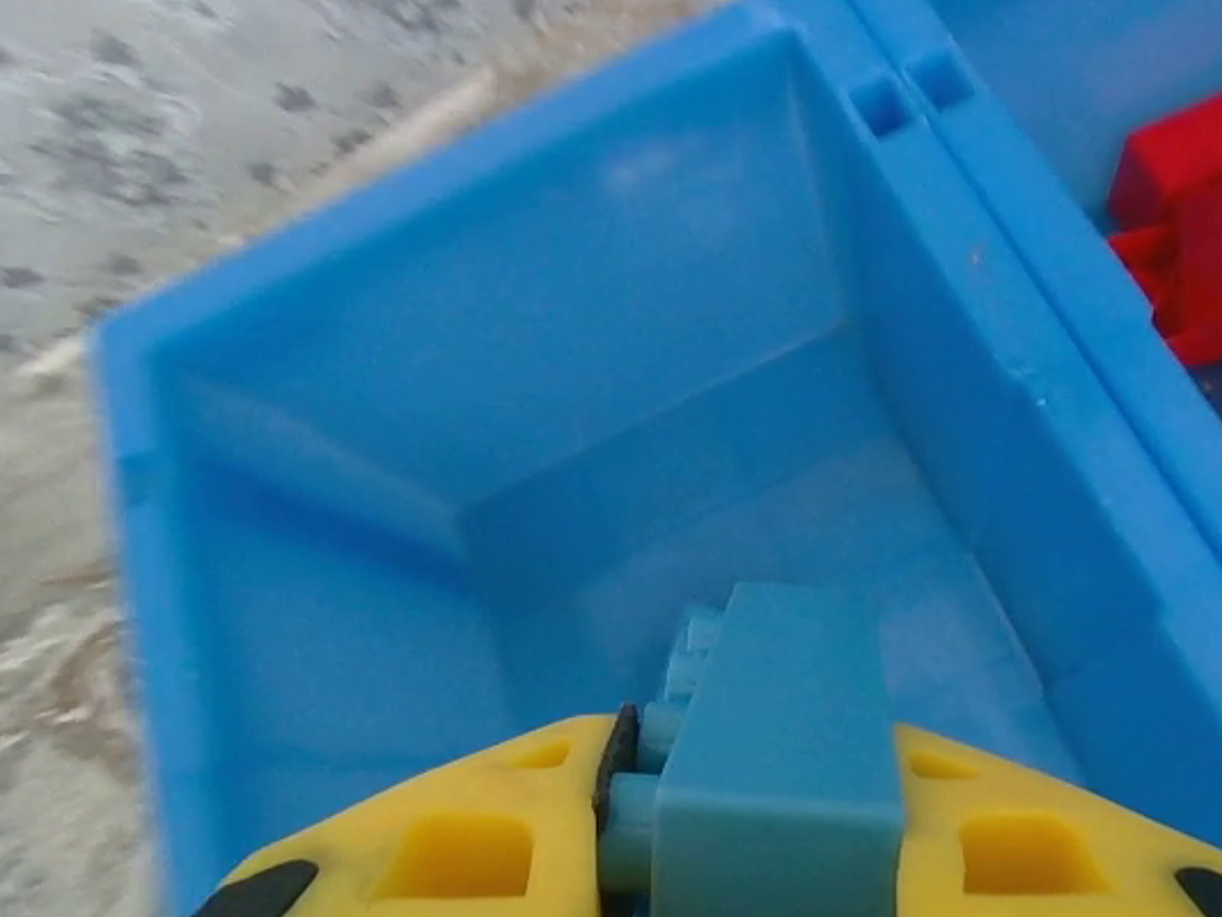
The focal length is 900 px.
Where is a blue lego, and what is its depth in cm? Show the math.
Pixel: (778, 771)
Edges: (658, 784), (899, 792)
Size in pixels = √((899 - 658)² + (792 - 784)²) = 241 px
Physical size ≈ 1.7 cm
Depth = focal length × physical size / size in pixels = 900 × 1.7 / 241 = 6.3 cm
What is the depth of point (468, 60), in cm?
33.4
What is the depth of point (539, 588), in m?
0.247
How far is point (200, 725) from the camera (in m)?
0.133
